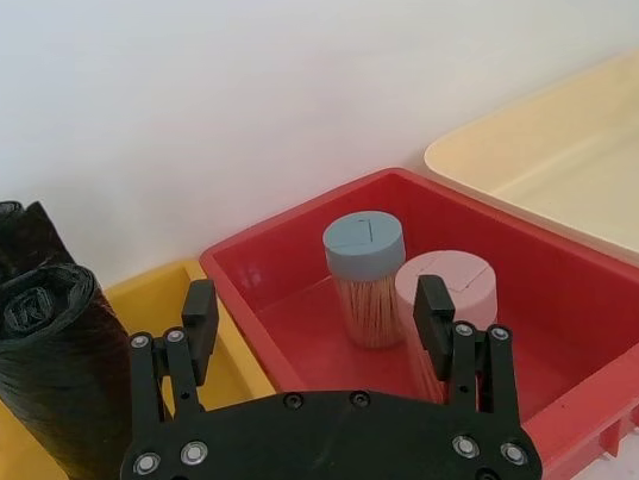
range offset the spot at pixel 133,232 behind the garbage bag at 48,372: 0.180 m.
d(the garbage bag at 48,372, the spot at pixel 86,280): 0.031 m.
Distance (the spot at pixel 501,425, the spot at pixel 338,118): 0.292 m.
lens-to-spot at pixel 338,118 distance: 0.368 m.
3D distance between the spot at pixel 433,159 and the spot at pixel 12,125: 0.298 m.
